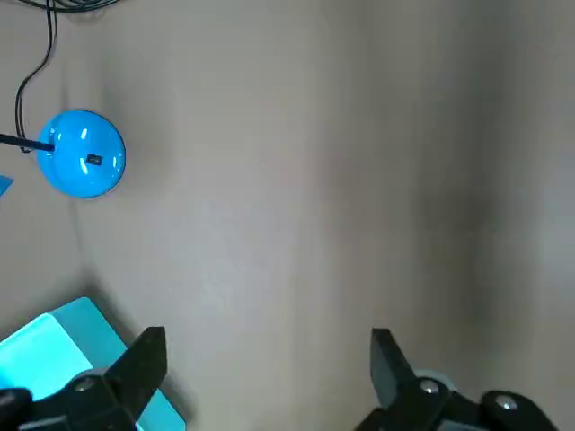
The screw at pixel <506, 401> sits 8.8 cm from the camera.
The lateral correction needed for the screw at pixel <506, 401> is to the right.
